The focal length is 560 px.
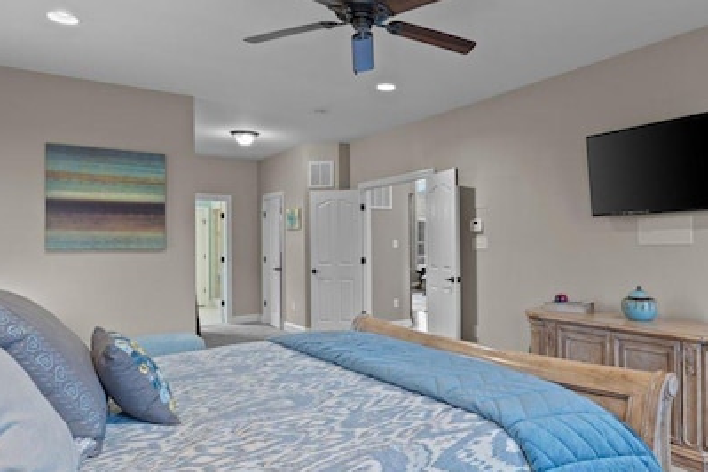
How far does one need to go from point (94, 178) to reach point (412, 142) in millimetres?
3111

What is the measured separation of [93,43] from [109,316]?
230cm

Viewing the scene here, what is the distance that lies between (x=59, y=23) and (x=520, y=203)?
3626 mm

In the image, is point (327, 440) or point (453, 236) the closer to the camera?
point (327, 440)

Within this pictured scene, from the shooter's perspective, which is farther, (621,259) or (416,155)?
(416,155)

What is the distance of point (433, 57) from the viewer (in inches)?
162

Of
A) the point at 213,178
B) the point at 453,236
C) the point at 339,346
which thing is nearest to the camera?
the point at 339,346

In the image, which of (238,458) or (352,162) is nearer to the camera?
(238,458)

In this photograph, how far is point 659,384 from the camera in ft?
5.19

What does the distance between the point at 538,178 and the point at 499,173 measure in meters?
0.50

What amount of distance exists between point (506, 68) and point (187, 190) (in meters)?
3.12

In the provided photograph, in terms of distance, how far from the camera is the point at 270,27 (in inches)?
147

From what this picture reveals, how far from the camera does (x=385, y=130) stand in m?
6.75

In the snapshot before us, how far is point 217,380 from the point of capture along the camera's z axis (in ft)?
7.39

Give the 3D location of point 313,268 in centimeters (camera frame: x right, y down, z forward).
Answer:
(-50, 44, 773)

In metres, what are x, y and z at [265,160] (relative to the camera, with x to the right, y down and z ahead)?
(-1.34, -1.19, 9.17)

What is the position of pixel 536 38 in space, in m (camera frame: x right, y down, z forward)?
(1.25, -1.35, 3.69)

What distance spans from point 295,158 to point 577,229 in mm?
4679

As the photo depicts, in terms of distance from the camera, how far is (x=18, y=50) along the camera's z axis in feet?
14.5

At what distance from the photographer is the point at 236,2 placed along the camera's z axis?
11.1 ft

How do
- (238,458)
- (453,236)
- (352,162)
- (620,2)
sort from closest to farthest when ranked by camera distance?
(238,458) < (620,2) < (453,236) < (352,162)

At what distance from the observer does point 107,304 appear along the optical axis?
17.1ft

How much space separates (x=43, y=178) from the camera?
16.3 ft
